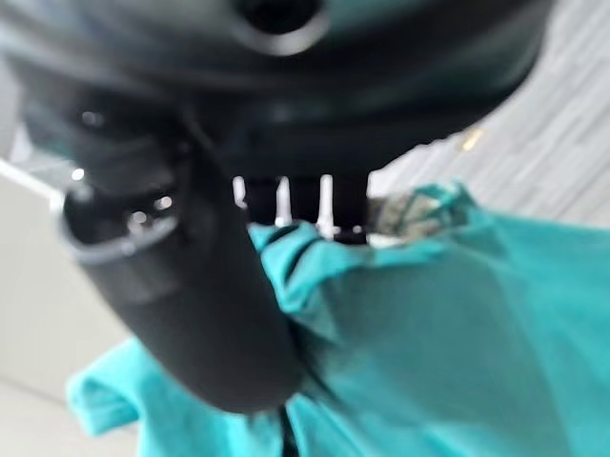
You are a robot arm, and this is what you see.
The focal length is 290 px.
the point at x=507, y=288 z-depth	4.7 inches
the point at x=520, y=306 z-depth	4.7 inches
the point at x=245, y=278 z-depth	2.5 inches
